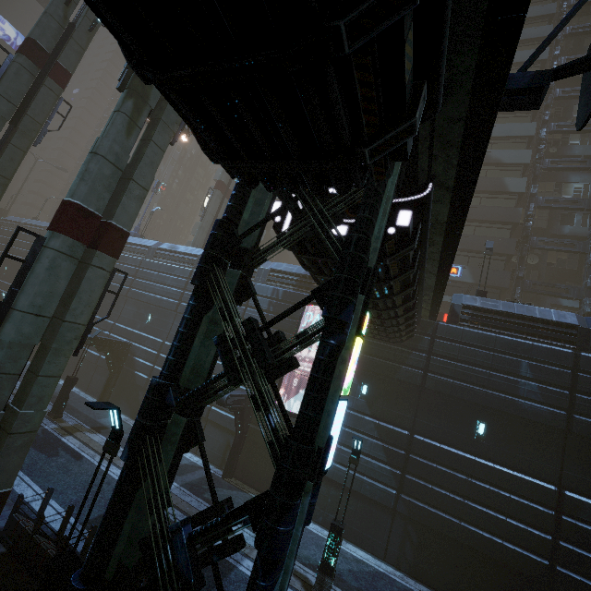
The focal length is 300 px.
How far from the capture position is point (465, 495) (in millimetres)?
13500

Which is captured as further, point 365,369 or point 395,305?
point 365,369

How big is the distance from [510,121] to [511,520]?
32.8 metres

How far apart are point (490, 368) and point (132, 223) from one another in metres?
17.4

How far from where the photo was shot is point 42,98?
1630 cm

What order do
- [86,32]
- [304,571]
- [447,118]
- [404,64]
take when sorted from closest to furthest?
[404,64]
[447,118]
[304,571]
[86,32]

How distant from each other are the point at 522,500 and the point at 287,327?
13.9 m

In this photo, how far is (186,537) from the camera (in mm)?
4059

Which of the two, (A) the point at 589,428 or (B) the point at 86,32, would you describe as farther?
(B) the point at 86,32

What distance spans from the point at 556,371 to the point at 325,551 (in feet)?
41.9

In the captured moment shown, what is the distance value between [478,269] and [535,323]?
11377 millimetres

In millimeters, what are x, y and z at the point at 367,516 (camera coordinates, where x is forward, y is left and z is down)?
(14750, -3618, 11039)

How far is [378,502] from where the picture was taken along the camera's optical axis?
48.1ft

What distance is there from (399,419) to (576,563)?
796 cm

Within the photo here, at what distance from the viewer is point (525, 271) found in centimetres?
2653

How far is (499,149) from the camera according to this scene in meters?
28.0

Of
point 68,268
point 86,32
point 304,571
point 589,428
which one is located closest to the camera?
point 68,268

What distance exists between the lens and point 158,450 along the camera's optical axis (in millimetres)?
4758

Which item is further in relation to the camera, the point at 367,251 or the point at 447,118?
the point at 447,118

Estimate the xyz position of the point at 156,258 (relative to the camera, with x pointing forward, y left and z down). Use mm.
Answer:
(26578, 12500, -3364)

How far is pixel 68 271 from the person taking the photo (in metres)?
9.48

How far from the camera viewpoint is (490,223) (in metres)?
26.2

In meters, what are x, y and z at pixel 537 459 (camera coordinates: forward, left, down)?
(13.16, -10.80, 7.30)
